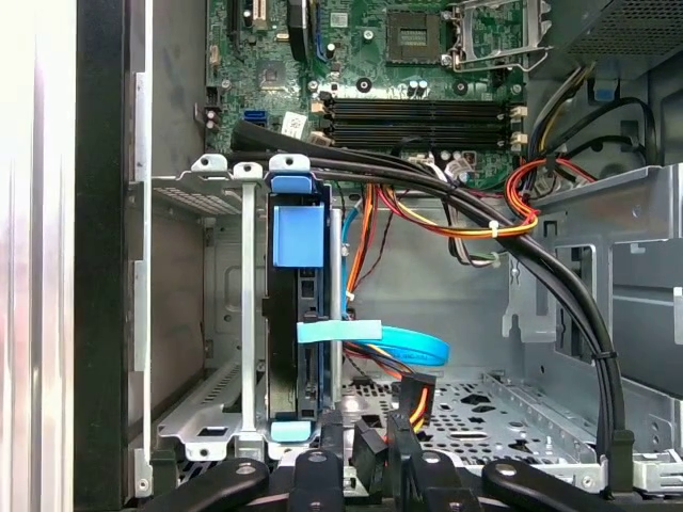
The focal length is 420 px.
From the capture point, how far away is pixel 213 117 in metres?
0.31

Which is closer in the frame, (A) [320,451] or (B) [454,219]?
(A) [320,451]

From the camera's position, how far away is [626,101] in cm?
28.9

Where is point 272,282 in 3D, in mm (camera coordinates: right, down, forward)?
(-30, 9, 183)

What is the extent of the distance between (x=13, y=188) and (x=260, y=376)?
11.41 inches

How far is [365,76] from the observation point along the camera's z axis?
0.32 meters

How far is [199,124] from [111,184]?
15.9cm

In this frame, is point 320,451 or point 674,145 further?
point 674,145

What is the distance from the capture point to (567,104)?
1.073ft

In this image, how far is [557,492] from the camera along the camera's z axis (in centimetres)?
9.5

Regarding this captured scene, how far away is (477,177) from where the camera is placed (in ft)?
1.07

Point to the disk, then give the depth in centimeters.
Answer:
[294,320], 18.3 centimeters

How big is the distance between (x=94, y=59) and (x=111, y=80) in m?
0.01

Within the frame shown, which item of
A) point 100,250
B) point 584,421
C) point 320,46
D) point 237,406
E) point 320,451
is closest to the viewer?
point 320,451

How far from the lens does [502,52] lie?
308mm

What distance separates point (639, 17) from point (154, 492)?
14.26 inches

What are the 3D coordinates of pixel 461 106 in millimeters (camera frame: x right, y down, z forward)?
(91, -118, 320)

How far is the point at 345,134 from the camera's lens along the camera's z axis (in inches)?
12.44
